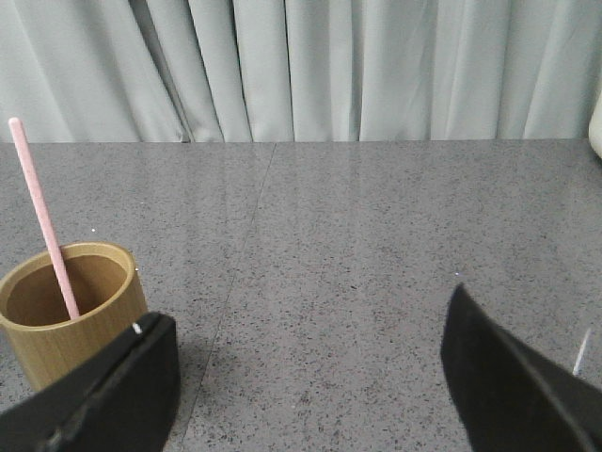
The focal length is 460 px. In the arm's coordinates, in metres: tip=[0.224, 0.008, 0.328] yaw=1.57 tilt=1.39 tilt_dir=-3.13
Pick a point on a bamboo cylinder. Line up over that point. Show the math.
Bamboo cylinder: pixel (66, 325)
Where the gripper would land: below the image
Gap right in the image: about -0.139 m
Gap up in the image: about 0.105 m
Image right, in the arm's axes = (cos(yaw), sin(yaw)) = (cos(1.57), sin(1.57)) = (0.001, 1.000)
Image up, in the arm's axes = (-sin(yaw), cos(yaw)) = (-1.000, 0.001)
Move = gap right * image right + gap up * image up = -0.139 * (0.001, 1.000) + 0.105 * (-1.000, 0.001) = (-0.105, -0.139) m
Target = tip + move = (0.224, 0.008) + (-0.105, -0.139) = (0.119, -0.131) m
Length of the move = sqrt((-0.105)^2 + (-0.139)^2) = 0.174 m
Lined up to begin with (within 0.02 m)? 0.174 >= 0.02, so no
